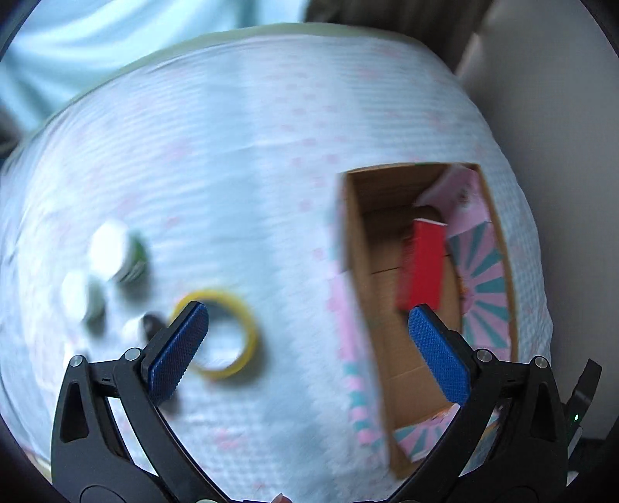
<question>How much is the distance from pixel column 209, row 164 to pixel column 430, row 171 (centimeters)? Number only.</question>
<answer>27</answer>
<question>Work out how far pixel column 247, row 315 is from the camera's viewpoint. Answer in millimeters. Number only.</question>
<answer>222</answer>
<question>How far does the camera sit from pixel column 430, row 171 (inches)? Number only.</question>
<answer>8</answer>
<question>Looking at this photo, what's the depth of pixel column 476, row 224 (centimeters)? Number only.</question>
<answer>22</answer>
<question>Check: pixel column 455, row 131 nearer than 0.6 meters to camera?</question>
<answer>yes</answer>
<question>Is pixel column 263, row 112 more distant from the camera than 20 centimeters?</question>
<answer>yes</answer>
